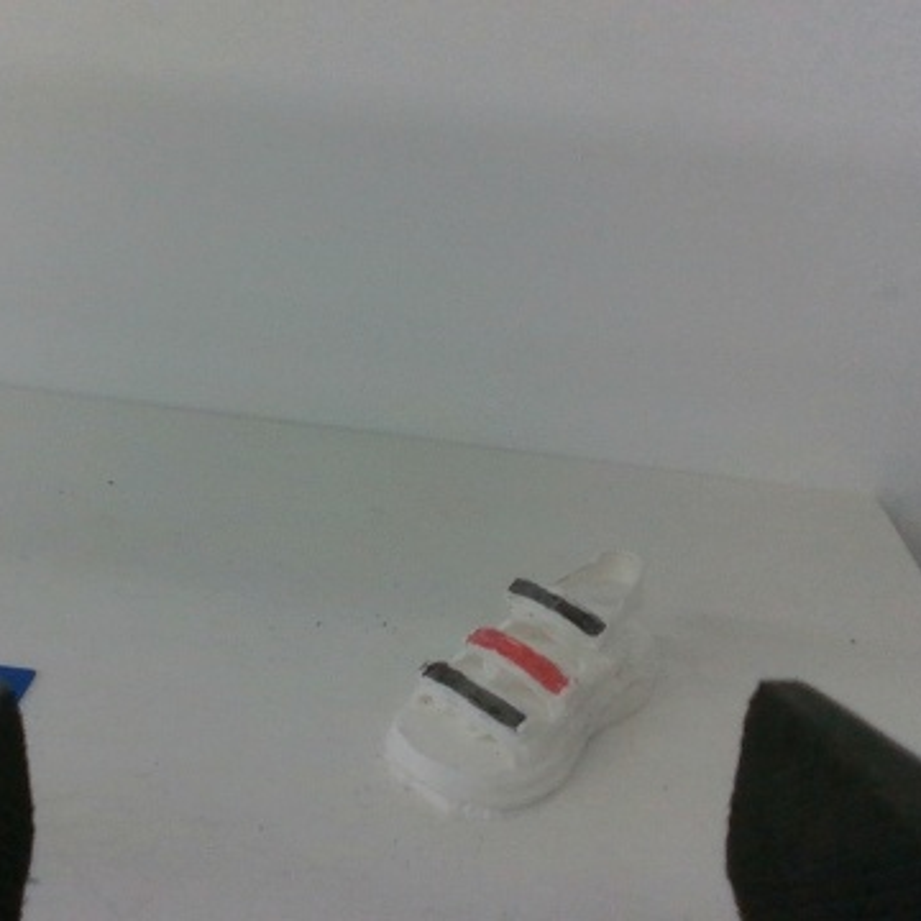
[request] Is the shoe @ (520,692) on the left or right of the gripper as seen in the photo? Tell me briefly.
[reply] Right.
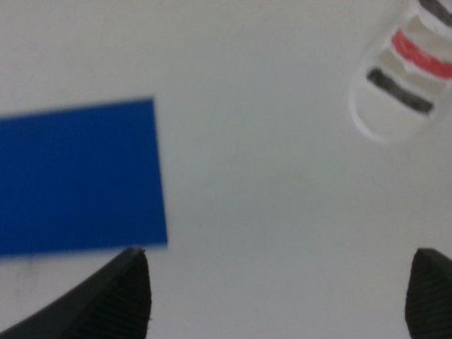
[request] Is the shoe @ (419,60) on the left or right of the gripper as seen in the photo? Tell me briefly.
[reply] Right.
